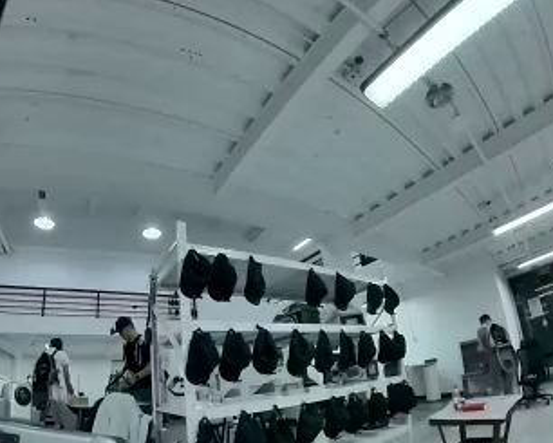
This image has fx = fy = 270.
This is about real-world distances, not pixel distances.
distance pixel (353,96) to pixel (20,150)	241 cm.
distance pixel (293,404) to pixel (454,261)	516 cm.
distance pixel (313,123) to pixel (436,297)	468 cm.
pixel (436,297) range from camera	522 cm.
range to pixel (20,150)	151 cm.
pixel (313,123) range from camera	222 cm.
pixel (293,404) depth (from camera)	126 cm.
